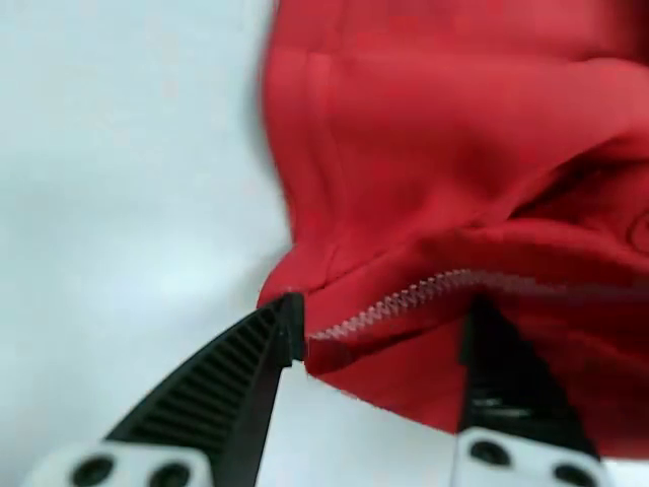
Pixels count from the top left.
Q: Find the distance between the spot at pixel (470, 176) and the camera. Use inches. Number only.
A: 5.2
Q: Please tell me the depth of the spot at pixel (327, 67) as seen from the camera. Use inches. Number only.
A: 5.0
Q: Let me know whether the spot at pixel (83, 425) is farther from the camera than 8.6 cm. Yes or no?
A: Yes.
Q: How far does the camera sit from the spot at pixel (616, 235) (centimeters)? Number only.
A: 12.4
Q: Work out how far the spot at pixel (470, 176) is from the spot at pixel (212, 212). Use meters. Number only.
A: 0.081
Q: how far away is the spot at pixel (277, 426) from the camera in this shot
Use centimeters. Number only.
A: 18.7
